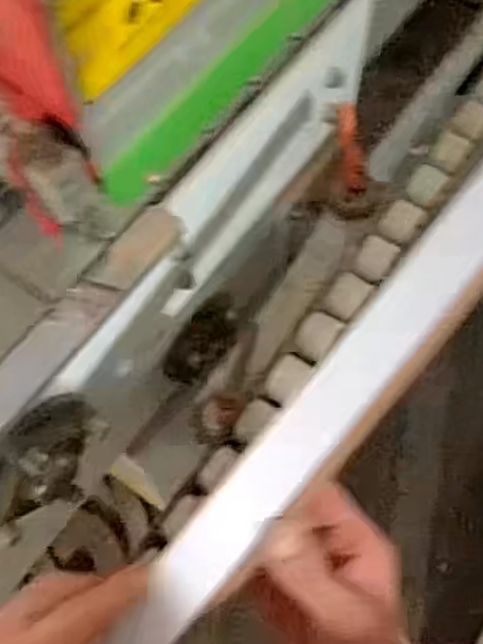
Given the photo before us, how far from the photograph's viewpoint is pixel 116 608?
1.187 feet

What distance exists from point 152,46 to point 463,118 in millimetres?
299

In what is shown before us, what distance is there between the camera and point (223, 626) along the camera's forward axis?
60.8cm

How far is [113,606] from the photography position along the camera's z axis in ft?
1.183

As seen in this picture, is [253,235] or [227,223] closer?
[227,223]

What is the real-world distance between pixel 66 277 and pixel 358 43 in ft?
1.297

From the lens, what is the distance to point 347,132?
2.547 ft

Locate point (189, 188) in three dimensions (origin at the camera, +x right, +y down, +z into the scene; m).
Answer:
(-0.042, -0.109, 0.601)

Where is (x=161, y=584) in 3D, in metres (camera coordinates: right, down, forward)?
(-0.041, 0.136, 0.368)

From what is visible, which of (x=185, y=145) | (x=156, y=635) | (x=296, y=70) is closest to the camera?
(x=156, y=635)

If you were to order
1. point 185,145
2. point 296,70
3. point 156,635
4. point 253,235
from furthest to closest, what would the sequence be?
point 253,235, point 296,70, point 185,145, point 156,635

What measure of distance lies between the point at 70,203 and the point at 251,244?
12.45 inches

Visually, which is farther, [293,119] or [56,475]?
[293,119]

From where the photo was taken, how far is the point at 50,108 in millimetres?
437

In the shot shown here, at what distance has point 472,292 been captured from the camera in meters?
0.361

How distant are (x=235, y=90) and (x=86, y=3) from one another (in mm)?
203

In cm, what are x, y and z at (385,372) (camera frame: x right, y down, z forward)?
(7.3, 2.6, 36.2)

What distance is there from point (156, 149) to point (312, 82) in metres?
0.230

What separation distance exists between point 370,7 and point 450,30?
415 mm

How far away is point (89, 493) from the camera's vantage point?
785mm

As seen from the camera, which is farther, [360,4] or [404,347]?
[360,4]

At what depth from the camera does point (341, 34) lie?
0.702m

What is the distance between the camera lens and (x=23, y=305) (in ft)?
1.789
